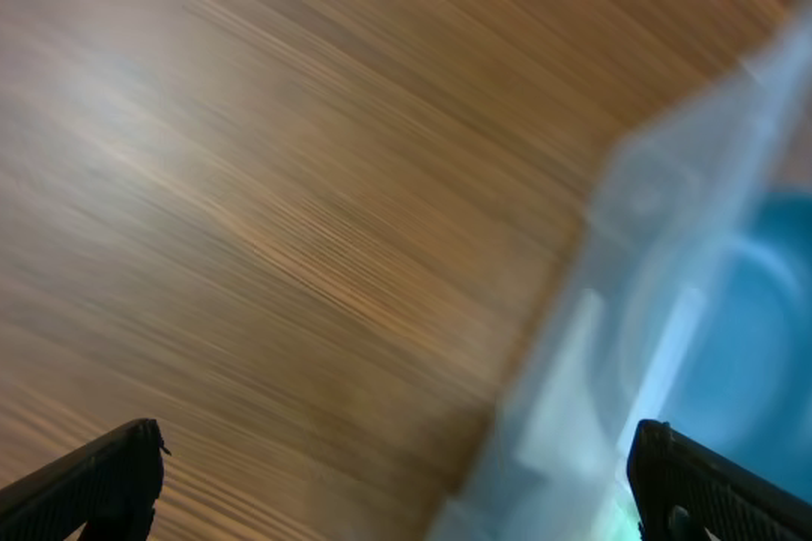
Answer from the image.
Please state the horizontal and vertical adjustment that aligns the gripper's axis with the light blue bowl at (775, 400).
Move 0.255 m right and 0.151 m down.
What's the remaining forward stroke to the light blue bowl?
I'd say 0.186 m.
